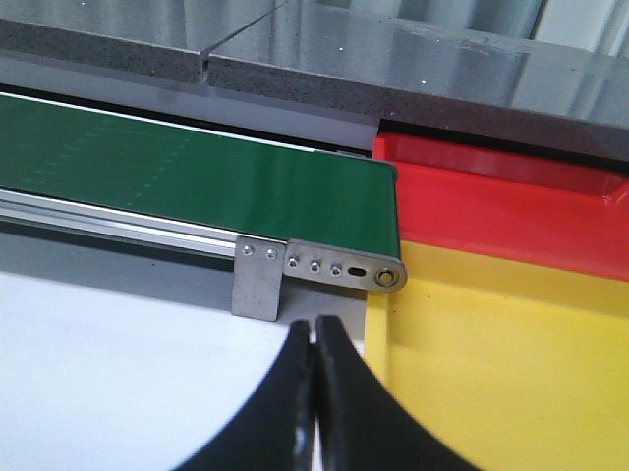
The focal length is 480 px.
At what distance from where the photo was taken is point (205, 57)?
58.5 cm

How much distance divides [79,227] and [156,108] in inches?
13.58

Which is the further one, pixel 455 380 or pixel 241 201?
pixel 241 201

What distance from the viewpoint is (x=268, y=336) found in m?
0.340

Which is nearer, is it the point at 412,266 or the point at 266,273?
the point at 266,273

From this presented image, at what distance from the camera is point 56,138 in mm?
392

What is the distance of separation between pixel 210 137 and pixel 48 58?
0.320 metres

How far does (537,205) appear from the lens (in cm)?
56.7

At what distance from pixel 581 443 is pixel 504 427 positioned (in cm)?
4.7

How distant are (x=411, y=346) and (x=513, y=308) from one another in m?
0.108

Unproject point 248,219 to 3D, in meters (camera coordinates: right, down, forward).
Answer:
(-0.043, -0.003, 0.332)

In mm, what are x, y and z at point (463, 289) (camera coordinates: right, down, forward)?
(128, 55, 409)

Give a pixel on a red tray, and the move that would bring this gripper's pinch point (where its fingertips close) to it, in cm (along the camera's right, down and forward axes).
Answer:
(491, 196), offset (20.9, -6.4, 45.4)

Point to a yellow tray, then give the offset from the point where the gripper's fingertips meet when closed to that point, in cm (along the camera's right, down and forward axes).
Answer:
[512,373], offset (13.6, 7.1, 22.1)

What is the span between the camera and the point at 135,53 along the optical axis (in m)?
0.587

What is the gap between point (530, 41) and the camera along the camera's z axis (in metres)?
1.076

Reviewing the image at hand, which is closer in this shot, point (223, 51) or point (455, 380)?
point (455, 380)

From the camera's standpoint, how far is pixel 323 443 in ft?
0.297

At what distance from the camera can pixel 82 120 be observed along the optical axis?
430mm
